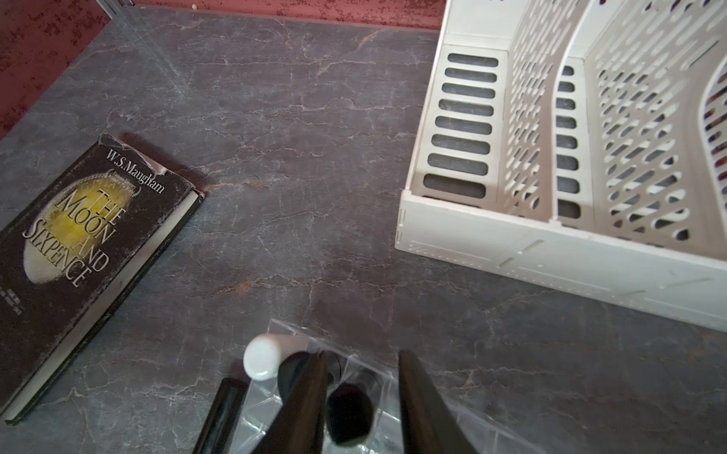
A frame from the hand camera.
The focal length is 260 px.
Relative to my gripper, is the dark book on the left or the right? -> Left, no doubt.
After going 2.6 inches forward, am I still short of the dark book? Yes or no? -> Yes
